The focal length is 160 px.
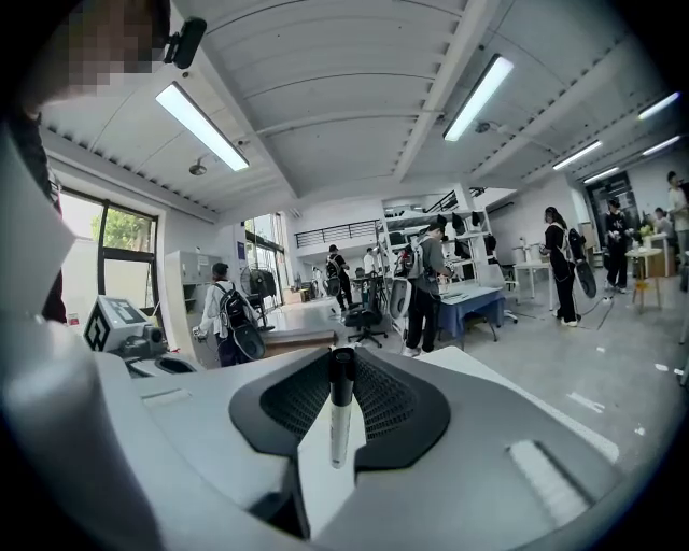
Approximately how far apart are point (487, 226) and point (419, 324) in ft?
7.43

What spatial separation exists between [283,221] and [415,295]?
467.0 cm

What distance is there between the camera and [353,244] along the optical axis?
506.0 centimetres

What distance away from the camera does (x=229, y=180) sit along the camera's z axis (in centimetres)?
204.4

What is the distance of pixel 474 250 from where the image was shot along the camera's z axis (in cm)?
276.1

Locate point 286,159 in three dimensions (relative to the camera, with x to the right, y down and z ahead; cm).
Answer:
(-83.0, -157.6, 198.7)

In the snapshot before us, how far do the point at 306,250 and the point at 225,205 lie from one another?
106.48 inches

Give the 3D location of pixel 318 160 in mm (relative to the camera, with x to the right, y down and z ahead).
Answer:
(-406, -1651, 2168)

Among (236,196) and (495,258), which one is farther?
(236,196)

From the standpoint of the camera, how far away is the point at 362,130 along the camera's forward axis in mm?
1687

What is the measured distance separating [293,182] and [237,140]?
4.035 ft

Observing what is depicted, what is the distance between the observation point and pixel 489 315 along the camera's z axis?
1.56 m

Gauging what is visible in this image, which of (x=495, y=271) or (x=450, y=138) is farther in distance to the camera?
(x=495, y=271)

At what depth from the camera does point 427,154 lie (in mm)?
2229

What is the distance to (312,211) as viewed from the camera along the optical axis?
5072 mm

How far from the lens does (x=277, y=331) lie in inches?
119.06

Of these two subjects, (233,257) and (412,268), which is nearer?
(412,268)
